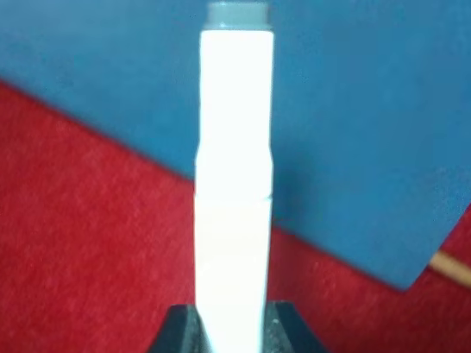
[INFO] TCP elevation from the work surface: 103 mm
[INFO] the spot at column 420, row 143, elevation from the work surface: 18 mm
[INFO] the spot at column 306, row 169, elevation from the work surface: 17 mm
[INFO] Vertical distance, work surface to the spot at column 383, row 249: 16 mm
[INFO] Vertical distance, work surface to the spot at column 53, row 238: 0 mm
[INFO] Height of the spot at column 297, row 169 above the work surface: 17 mm
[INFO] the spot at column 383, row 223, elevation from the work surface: 16 mm
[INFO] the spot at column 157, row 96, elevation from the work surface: 17 mm
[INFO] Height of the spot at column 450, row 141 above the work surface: 18 mm
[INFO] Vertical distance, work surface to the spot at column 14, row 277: 0 mm
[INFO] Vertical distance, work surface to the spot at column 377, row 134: 17 mm
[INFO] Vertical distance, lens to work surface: 210 mm
